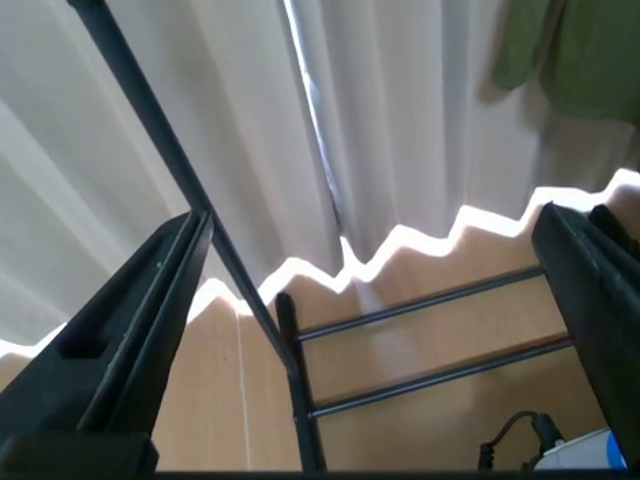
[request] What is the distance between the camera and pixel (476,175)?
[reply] 917 mm
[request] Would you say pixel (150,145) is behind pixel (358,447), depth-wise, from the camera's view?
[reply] no
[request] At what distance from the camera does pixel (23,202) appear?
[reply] 770 mm
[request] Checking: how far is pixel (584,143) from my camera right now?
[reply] 865 mm
